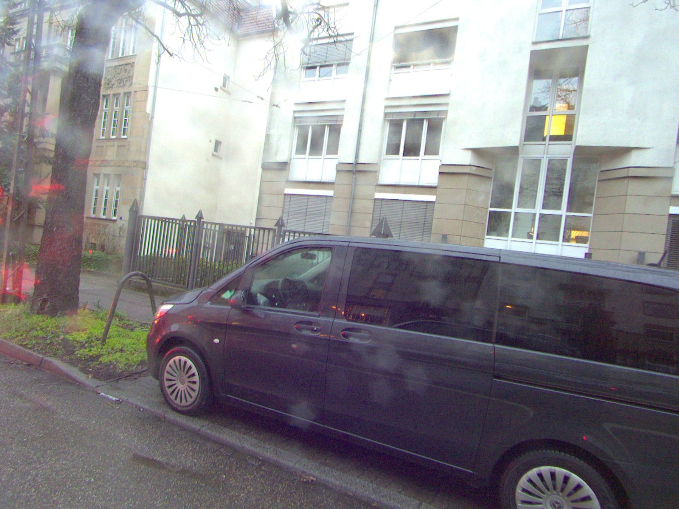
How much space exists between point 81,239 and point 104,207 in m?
17.0

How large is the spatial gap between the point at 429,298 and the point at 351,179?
12.6 metres

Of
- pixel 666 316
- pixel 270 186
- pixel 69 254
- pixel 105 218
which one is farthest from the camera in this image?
pixel 105 218

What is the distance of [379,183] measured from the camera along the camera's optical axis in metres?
15.0

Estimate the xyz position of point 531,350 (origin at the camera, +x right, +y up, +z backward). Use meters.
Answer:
(1.22, -0.59, -2.72)

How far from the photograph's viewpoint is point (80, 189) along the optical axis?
6432mm

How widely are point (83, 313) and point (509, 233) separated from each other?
41.3ft

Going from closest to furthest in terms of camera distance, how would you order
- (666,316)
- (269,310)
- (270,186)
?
1. (666,316)
2. (269,310)
3. (270,186)

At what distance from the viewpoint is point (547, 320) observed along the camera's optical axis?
2.75 meters

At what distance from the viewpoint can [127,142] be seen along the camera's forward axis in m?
20.5

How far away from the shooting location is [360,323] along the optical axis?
10.3ft

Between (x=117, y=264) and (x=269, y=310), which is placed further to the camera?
(x=117, y=264)

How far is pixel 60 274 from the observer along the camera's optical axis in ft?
20.4

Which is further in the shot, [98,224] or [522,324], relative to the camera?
[98,224]

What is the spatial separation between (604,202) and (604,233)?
0.85 m

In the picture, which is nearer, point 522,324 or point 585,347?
point 585,347

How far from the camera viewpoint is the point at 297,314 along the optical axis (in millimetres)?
3412

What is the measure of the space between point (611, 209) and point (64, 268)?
44.0 feet

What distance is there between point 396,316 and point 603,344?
1.28 metres

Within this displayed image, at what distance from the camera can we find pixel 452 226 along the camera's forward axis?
13768 mm

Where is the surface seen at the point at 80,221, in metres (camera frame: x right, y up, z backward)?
(-4.11, 0.51, -6.45)

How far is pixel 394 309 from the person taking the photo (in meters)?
3.11

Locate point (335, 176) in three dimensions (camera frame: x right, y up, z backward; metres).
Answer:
(-0.14, 2.81, -15.85)
